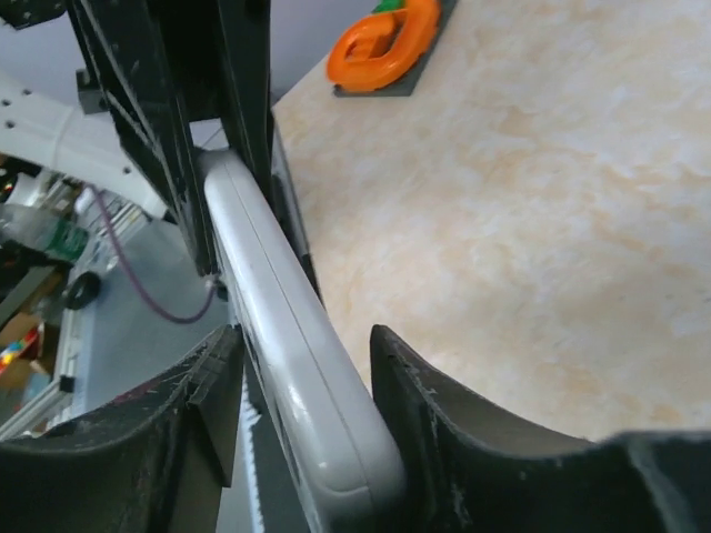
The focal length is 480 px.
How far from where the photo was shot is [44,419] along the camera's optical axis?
0.77 metres

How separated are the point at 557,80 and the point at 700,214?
0.17 metres

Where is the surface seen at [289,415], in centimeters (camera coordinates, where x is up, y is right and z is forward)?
(-2.8, -1.2, 8.9)

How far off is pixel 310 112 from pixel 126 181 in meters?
0.29

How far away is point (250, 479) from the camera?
17.80 inches

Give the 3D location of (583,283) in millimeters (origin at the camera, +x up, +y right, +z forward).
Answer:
(-12, 159, 348)

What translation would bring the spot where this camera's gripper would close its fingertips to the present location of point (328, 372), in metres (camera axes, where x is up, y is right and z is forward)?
(0.001, 0.011, -0.057)

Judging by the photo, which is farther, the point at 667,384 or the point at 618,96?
the point at 618,96

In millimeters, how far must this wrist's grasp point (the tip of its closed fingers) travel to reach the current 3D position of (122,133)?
115

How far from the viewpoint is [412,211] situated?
47.0cm

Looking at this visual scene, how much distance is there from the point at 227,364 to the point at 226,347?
0.54 inches

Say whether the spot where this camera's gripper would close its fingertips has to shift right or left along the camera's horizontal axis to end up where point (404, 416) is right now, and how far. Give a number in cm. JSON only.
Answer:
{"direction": "right", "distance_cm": 2.4}

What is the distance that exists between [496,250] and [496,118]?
0.443 feet

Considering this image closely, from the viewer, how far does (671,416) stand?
0.29 meters

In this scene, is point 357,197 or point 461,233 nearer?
point 461,233

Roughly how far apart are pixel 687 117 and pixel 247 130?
1.094ft

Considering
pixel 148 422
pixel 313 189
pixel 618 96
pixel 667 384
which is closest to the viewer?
pixel 148 422

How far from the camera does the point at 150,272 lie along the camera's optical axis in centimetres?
75.2

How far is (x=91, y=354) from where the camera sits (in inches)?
30.46

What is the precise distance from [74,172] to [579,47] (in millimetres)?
461

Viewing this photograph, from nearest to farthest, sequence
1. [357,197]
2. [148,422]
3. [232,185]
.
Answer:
[148,422] < [232,185] < [357,197]

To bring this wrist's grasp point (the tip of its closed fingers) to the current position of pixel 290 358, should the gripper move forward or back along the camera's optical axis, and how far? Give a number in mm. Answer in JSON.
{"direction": "back", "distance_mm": 54}

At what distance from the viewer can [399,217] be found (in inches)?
18.79

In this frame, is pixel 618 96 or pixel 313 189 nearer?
pixel 618 96

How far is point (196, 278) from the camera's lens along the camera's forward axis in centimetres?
65.7

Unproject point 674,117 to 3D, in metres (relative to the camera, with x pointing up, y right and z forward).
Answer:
(0.105, 0.224, 0.355)

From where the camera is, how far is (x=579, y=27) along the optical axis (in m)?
0.44
